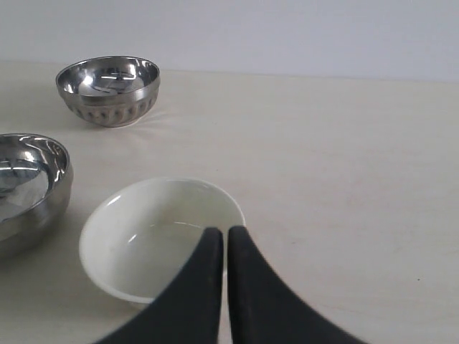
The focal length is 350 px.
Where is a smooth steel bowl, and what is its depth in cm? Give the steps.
Location: (29, 186)
Endpoints: (36, 134), (36, 244)
Size in the image = 244 - 134 = 110 px
Physical size ≈ 10.8 cm
Depth = focal length * physical size / size in the image = 350 * 10.8 / 110 = 34.4 cm
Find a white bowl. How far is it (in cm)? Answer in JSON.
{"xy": [161, 237], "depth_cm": 34.4}
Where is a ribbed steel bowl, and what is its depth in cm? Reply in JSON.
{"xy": [110, 89], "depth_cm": 53.3}
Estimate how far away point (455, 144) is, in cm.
48.6
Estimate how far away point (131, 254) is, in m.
0.328
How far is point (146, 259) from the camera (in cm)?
32.4
